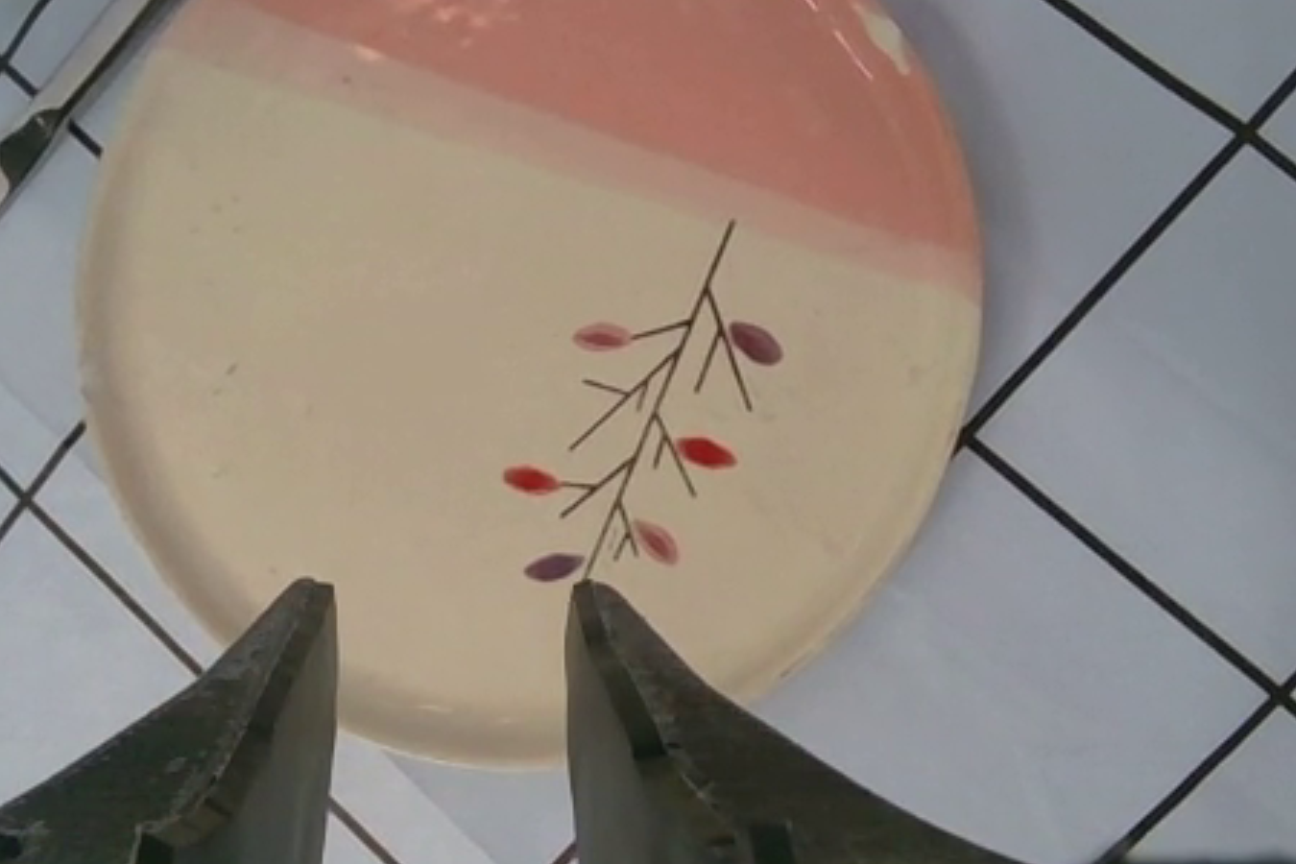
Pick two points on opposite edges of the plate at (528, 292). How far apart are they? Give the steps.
Physical span ≈ 21.0 cm
Opposite edges: (92, 433), (961, 164)
Span in pixels = sqrt((961 - 92)^2 + (433 - 164)^2) = 910 px
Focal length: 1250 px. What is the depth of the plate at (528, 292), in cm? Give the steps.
Distance = focal length * physical span / span in pixels = 1250 * 21.0 / 910 = 28.8 cm
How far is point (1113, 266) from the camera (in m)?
0.261
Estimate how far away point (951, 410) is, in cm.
25.9
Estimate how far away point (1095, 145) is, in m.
0.261
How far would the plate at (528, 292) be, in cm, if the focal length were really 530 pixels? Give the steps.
Distance = focal length * physical span / span in pixels = 530 * 21.0 / 910 = 12.2 cm
